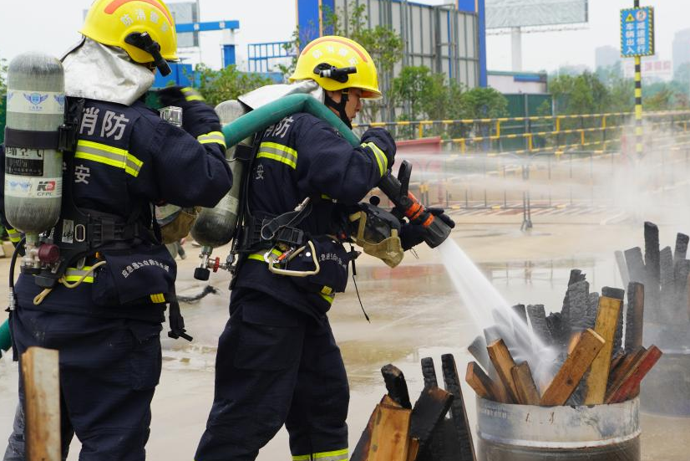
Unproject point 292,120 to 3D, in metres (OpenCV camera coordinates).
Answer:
(-0.19, -0.39, 3.75)

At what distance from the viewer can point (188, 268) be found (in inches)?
443

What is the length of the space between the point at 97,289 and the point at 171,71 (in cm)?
77

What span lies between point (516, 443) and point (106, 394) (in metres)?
1.45

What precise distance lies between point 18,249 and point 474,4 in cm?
3577

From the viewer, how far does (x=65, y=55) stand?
3300 millimetres

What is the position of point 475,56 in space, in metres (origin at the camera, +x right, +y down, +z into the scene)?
(4.60, -6.11, 36.67)

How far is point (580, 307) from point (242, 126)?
1509 millimetres

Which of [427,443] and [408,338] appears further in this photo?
[408,338]

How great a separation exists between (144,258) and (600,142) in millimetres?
27599

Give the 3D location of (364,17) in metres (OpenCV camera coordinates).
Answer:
(0.51, -5.45, 26.79)

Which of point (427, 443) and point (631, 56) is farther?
point (631, 56)

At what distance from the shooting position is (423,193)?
714 inches

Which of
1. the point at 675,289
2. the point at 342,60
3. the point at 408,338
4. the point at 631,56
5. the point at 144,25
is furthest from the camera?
the point at 631,56

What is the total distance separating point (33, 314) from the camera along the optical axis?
3.28 m

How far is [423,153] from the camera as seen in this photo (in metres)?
21.1

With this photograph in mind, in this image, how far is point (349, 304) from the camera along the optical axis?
9045 mm

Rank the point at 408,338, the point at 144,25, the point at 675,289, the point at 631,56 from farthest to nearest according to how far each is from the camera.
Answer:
the point at 631,56 → the point at 408,338 → the point at 675,289 → the point at 144,25

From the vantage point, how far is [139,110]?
3.27 meters

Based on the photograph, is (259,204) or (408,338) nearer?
(259,204)

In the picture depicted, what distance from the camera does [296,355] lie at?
3.71m

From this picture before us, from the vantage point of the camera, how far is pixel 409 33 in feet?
104

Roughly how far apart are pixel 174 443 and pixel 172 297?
1924 millimetres
